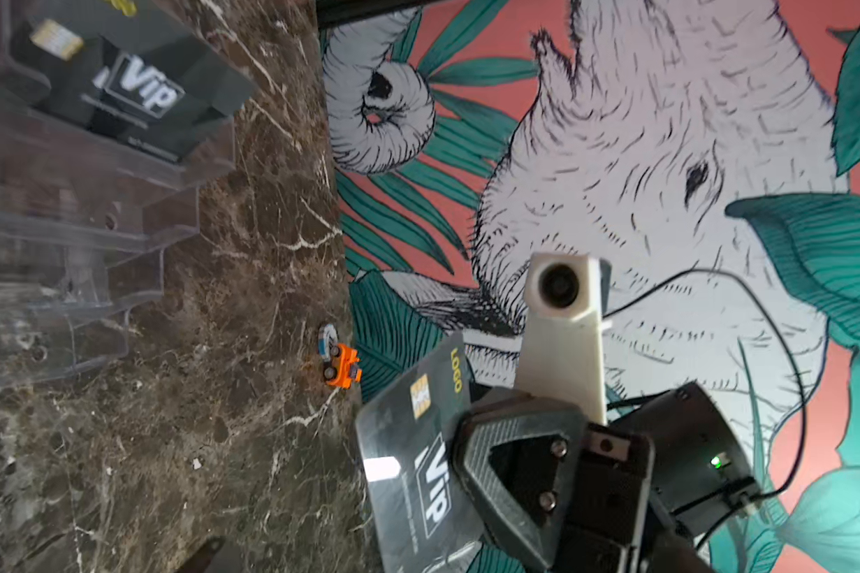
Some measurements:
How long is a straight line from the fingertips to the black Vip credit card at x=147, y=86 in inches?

7.2 inches

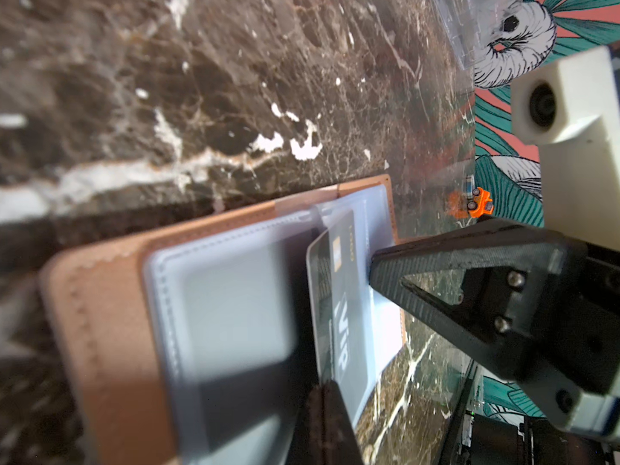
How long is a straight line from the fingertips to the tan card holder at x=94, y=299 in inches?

2.8 inches

